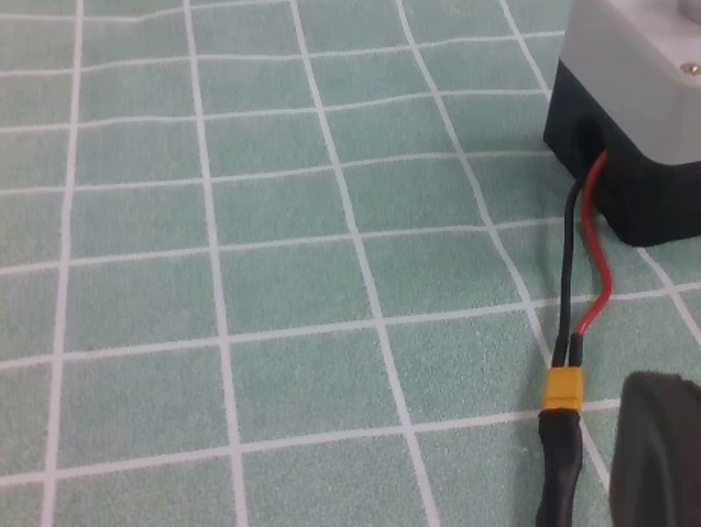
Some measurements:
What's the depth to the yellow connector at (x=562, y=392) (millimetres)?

The yellow connector at (x=562, y=392) sits about 258 mm away.

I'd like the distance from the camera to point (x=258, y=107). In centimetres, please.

It's roughly 36.6 cm from the lens.

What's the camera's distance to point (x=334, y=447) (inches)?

Somewhere near 9.9 in.

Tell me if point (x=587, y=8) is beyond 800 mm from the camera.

nope

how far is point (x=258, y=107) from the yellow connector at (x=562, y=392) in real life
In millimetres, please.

Somewhere around 175 mm.

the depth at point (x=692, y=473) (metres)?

Depth: 0.091 m.

